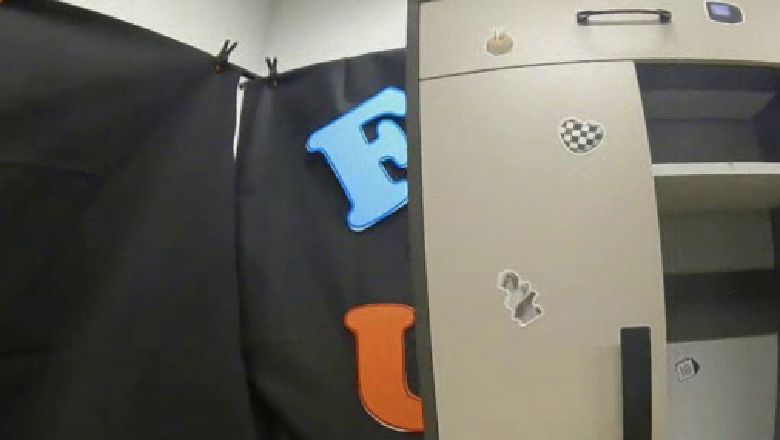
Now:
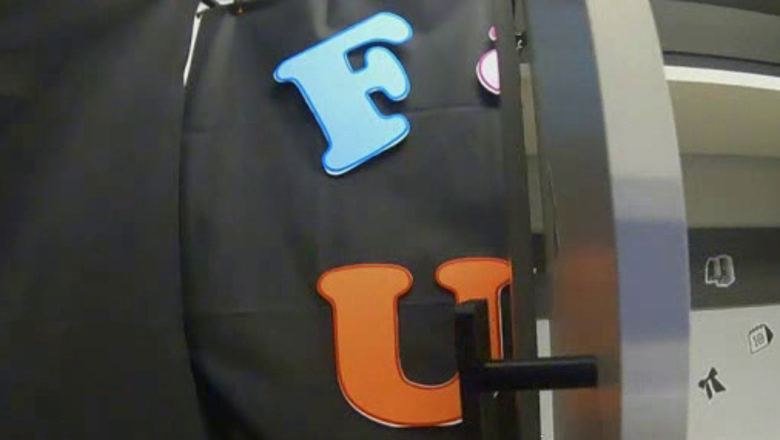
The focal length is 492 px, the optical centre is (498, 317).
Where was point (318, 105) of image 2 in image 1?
[341, 172]
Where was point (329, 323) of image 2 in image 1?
[352, 350]
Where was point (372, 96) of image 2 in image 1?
[383, 164]
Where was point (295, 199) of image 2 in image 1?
[327, 251]
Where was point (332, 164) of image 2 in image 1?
[354, 222]
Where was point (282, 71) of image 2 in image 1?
[312, 142]
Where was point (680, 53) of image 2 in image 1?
hidden
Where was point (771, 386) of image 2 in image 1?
[697, 411]
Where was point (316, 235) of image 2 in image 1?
[343, 280]
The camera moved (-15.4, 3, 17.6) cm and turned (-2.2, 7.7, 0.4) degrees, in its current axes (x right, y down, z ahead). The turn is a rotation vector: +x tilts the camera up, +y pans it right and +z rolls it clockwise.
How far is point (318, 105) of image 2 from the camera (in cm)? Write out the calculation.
Match in image 1: (341, 172)
Lens distortion: too large to triangulate
Estimated depth ≈ 73.3 cm
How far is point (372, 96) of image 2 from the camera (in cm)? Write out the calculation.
Match in image 1: (383, 164)
Lens distortion: too large to triangulate
Estimated depth ≈ 75.1 cm
